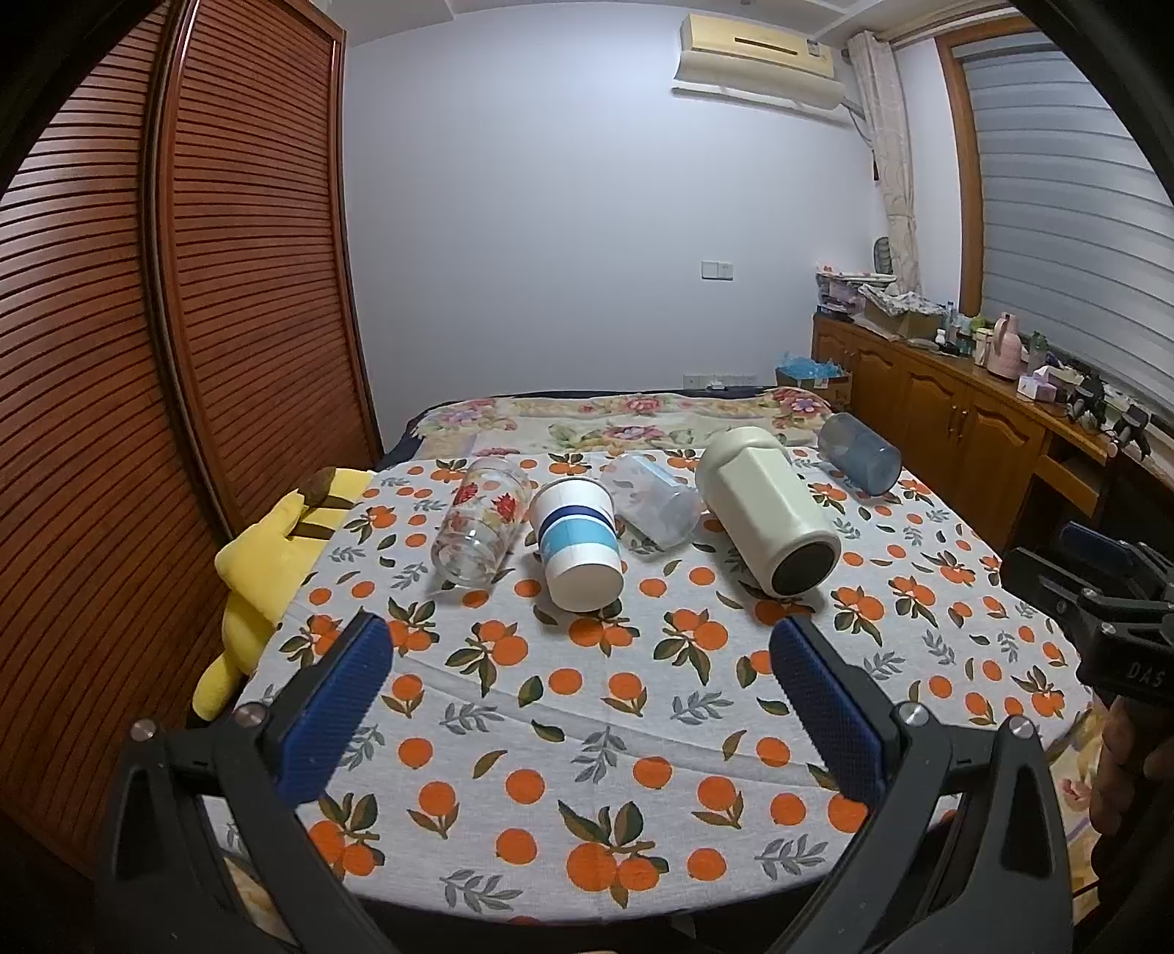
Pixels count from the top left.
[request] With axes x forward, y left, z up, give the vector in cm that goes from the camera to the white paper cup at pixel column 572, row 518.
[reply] 32.3, 0.7, -2.2
